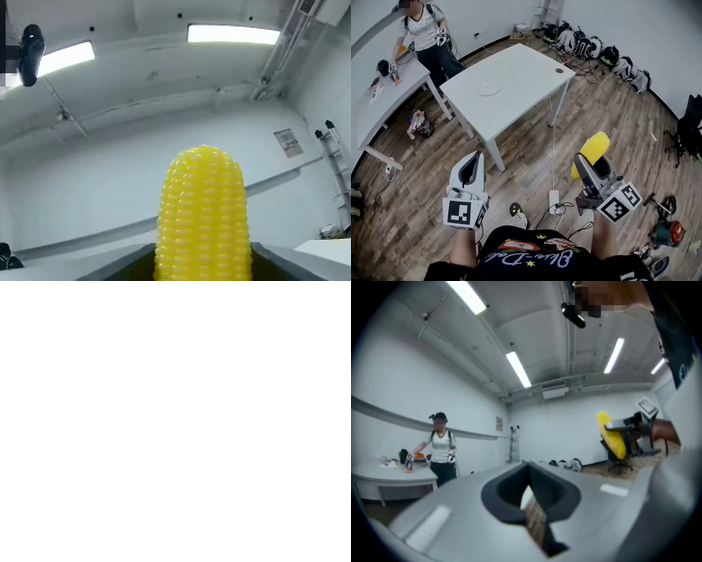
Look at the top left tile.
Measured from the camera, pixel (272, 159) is 2.51 m away.
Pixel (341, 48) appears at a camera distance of 1.78 m.
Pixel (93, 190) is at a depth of 2.31 m.
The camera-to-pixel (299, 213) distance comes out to 2.06 m.
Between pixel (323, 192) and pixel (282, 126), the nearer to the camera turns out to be pixel (323, 192).
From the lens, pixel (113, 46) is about 1.91 m away.
